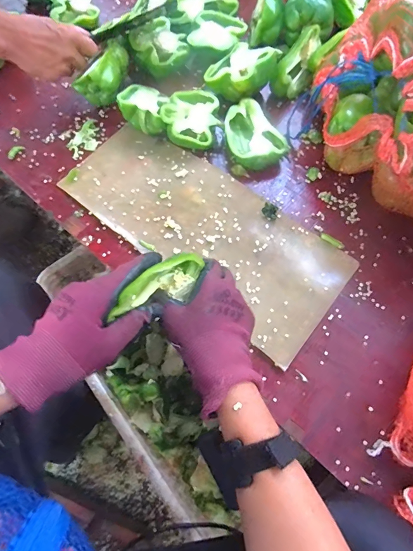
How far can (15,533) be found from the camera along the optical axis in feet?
0.73

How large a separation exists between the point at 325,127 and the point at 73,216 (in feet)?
1.27

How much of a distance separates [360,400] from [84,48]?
630 millimetres

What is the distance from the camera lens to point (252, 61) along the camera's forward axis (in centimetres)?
55.3

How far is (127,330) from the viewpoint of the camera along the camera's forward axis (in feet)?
1.04

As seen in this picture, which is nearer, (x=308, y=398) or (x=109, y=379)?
(x=308, y=398)

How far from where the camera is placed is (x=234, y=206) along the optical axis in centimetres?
52.1

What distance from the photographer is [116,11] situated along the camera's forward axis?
0.70 metres

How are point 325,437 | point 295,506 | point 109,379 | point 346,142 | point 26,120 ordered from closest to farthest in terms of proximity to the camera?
1. point 295,506
2. point 325,437
3. point 346,142
4. point 109,379
5. point 26,120

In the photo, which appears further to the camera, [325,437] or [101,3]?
[101,3]

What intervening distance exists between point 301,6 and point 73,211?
0.50 metres

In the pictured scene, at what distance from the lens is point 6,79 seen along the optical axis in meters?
0.63

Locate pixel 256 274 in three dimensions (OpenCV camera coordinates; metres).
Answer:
(0.068, -0.001, 0.484)

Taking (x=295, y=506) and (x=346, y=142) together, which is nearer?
(x=295, y=506)

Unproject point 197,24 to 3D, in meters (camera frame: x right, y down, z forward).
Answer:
(-0.015, -0.435, 0.617)

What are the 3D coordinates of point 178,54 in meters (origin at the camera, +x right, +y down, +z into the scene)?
(-0.048, -0.373, 0.600)

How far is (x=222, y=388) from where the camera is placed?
0.998 ft

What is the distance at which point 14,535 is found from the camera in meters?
0.22

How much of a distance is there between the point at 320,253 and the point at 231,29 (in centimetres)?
42.6

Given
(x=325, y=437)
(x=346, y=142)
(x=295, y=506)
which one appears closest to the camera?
(x=295, y=506)

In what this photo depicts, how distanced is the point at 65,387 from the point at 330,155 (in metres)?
0.46

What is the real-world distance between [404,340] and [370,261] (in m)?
0.11

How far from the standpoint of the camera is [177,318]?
0.34 m
